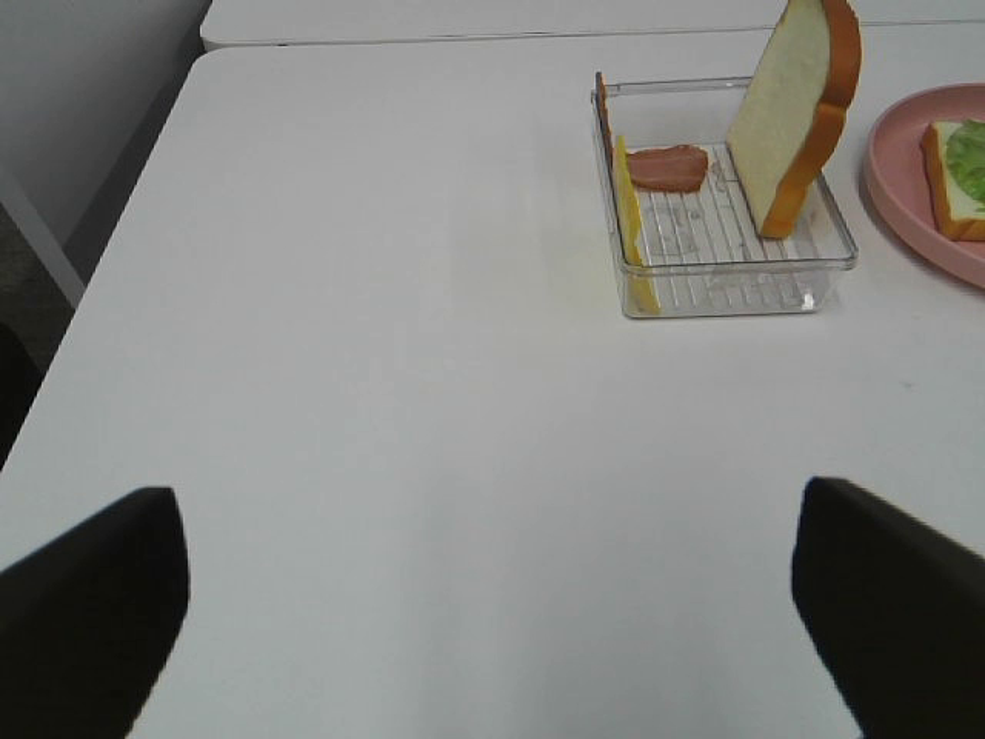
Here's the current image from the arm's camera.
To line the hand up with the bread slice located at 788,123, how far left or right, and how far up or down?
right 19.0 cm, then up 2.7 cm

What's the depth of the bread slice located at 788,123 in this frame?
around 47.3 cm

